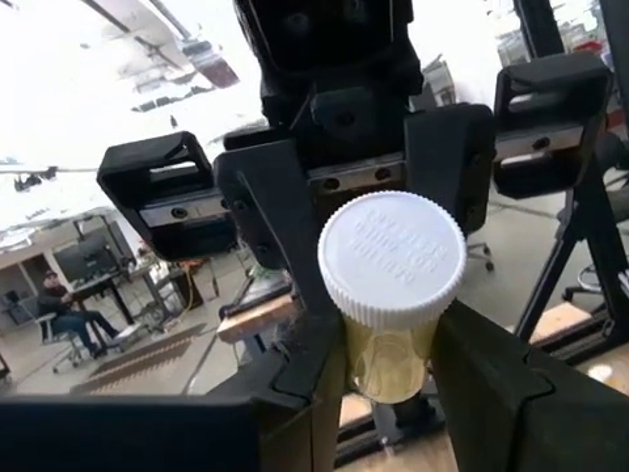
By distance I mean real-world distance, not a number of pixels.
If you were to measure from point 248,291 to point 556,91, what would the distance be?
1919mm

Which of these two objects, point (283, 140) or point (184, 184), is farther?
point (184, 184)

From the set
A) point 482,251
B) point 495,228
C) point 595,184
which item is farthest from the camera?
point 495,228

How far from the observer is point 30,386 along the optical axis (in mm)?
5111

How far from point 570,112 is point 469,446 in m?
0.128

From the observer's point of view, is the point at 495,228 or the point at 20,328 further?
the point at 20,328

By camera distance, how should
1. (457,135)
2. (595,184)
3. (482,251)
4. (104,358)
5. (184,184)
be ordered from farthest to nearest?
(104,358), (482,251), (595,184), (184,184), (457,135)

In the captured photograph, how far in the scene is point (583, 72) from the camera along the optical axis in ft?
0.451

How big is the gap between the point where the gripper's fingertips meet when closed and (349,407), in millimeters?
707

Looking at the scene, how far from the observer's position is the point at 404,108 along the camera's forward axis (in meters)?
0.153

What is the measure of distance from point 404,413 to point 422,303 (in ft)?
2.054

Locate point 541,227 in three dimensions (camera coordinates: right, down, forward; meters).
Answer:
(1.983, -0.075, 3.515)

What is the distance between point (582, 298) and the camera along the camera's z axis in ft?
7.047

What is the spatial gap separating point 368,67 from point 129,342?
578.3 cm

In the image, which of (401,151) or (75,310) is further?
(75,310)

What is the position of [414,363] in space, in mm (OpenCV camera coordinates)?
(23, 29, 94)

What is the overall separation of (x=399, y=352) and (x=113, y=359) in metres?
5.510

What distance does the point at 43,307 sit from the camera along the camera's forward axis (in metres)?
5.160

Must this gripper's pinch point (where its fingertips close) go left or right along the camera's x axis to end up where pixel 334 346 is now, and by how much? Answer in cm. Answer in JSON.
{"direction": "left", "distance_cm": 1.7}

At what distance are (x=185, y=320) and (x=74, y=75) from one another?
9.280 ft

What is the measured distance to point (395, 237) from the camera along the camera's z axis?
0.258 ft

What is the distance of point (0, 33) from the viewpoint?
11.178 feet

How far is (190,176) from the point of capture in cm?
17.3

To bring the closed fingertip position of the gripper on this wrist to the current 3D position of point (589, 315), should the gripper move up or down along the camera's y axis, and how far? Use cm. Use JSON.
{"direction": "down", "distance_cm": 11.6}

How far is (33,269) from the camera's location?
16.821ft

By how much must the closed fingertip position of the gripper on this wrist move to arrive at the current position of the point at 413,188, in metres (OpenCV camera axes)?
(0.013, -0.036, 0.035)

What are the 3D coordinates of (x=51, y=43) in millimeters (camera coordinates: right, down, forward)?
(-2165, -1594, 3729)
